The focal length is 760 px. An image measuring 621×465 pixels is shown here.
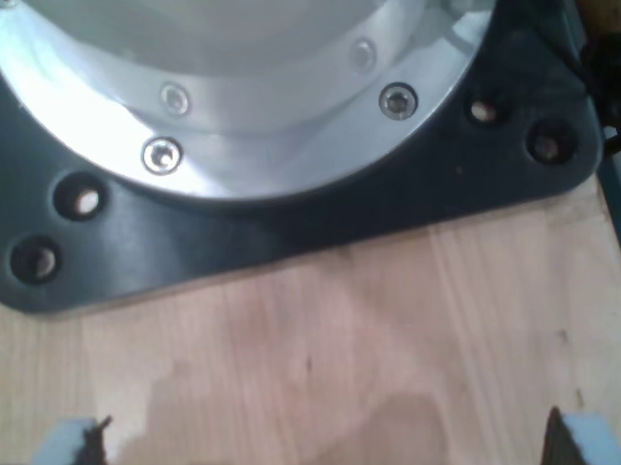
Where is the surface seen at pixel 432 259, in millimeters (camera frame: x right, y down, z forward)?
(29, 7, 181)

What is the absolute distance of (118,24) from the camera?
96mm

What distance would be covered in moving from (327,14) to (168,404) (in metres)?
0.109

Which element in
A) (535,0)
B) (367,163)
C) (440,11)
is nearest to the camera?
(440,11)

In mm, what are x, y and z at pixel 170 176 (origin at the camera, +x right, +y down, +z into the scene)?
(-30, -12, 166)

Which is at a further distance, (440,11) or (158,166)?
(158,166)

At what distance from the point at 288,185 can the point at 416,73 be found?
3.6 centimetres

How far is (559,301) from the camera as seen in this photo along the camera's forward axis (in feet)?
0.586

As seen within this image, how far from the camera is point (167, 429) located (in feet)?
0.582

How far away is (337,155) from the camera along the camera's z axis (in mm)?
162

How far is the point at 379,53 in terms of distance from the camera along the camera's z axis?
12.5 cm

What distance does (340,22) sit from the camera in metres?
0.106

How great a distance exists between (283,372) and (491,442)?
5.1 centimetres

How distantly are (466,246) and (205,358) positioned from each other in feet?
0.222

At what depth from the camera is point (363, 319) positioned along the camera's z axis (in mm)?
179

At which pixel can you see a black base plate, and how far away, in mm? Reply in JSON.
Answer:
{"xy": [321, 211], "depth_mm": 169}

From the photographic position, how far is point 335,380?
178 millimetres
